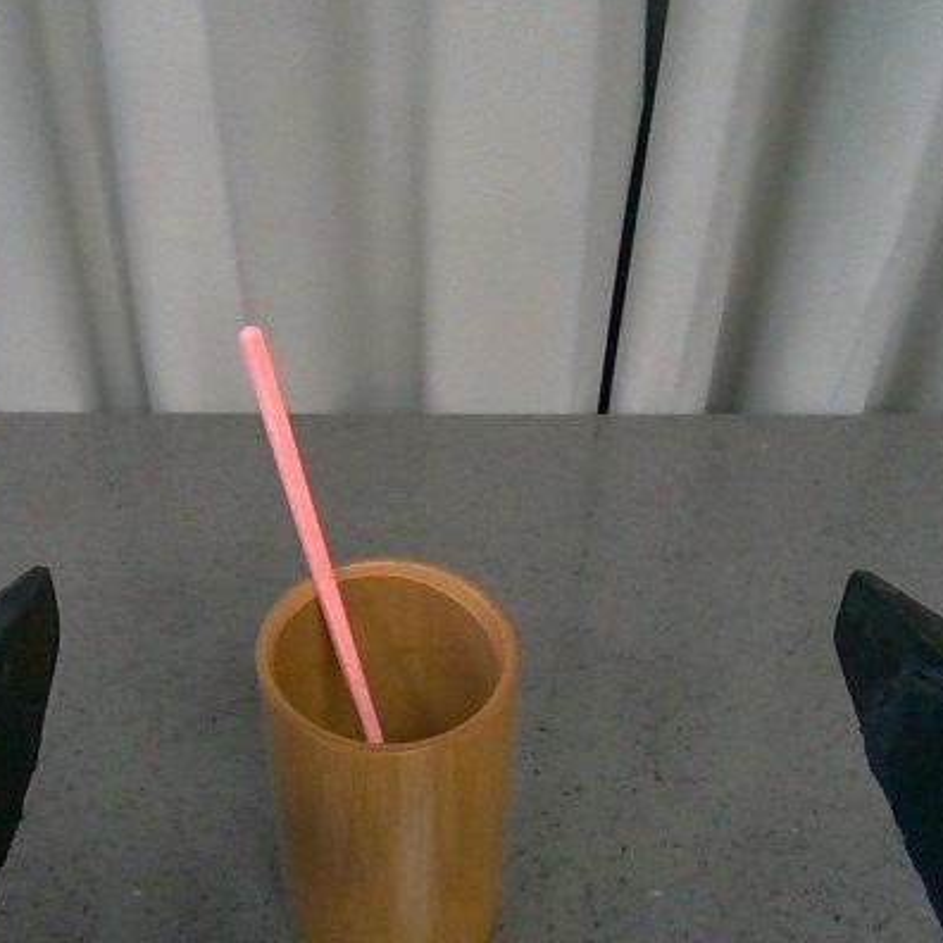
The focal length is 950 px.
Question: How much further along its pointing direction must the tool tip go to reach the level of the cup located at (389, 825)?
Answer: 99 mm.

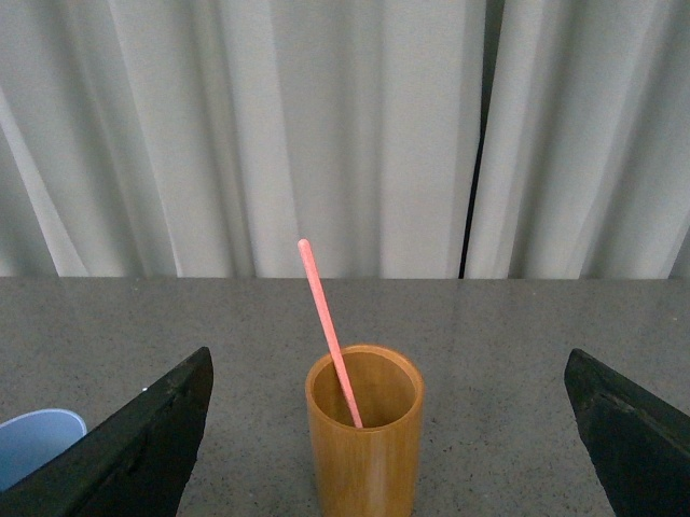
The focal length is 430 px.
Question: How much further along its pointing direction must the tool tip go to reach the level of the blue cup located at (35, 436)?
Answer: 127 mm.

